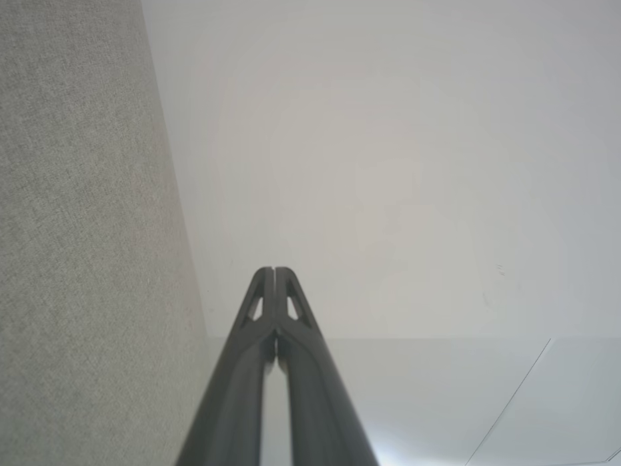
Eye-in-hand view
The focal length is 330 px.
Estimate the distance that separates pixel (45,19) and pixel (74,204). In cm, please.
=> 10.6 cm.
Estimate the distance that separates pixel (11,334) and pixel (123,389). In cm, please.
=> 12.3 cm.
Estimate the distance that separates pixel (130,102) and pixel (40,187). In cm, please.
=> 13.1 cm.
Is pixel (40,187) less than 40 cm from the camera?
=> Yes.
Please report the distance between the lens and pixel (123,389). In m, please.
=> 0.239 m.
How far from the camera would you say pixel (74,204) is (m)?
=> 0.184 m.
